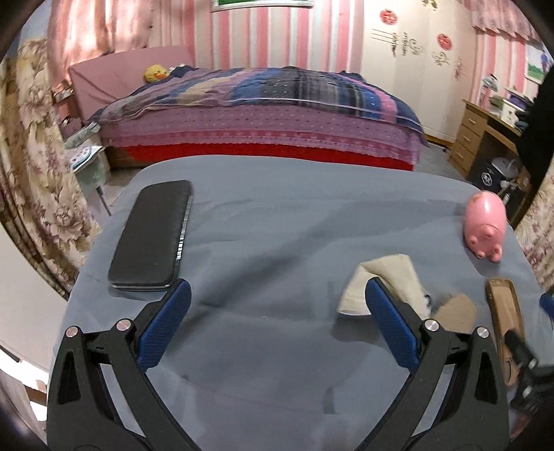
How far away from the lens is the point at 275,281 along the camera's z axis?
184mm

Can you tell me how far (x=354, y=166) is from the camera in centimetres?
33.0

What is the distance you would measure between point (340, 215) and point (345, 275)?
6.9 cm

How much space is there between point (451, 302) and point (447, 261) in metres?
0.080

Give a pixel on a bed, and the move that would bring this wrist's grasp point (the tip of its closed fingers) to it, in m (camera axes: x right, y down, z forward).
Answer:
(263, 115), offset (-0.064, -0.556, 0.836)

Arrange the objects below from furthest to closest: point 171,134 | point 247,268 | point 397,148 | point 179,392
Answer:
point 171,134
point 397,148
point 247,268
point 179,392

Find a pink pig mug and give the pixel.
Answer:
(487,222)

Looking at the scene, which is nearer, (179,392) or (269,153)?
(179,392)

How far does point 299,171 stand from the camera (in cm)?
30.7

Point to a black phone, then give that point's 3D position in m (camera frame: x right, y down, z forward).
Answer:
[152,236], at (-0.131, 0.016, 0.199)

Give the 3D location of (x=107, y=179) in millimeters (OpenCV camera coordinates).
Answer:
(-1310, -321, 1250)

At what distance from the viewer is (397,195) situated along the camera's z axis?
0.855 feet

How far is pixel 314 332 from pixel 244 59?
3124mm

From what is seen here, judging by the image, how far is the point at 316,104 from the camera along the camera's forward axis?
0.900m

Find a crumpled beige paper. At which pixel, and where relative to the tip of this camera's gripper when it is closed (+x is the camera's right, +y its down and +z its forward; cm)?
[391,271], offset (10.3, 1.0, 3.8)

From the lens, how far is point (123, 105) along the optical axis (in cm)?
98.6

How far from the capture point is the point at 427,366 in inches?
1.64

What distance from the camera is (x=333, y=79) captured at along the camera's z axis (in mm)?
1163

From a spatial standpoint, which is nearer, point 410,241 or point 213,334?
point 213,334

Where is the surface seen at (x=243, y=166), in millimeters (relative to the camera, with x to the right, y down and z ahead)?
(-49, -81, 311)

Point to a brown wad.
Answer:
[457,311]

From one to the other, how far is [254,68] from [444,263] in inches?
104.95

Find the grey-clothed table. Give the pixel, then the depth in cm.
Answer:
[277,215], 23.5 cm
